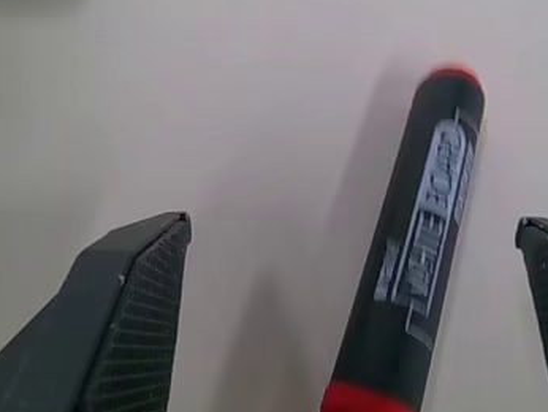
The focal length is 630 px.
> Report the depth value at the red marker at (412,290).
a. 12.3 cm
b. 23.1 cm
a.
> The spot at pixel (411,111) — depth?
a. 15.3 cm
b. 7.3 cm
a.
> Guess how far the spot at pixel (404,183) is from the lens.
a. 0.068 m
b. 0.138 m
b.
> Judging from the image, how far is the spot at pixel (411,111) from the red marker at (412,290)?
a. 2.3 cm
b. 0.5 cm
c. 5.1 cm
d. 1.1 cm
c.
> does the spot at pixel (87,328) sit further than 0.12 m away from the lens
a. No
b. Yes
a.
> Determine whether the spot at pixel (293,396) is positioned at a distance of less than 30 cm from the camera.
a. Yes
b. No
a.
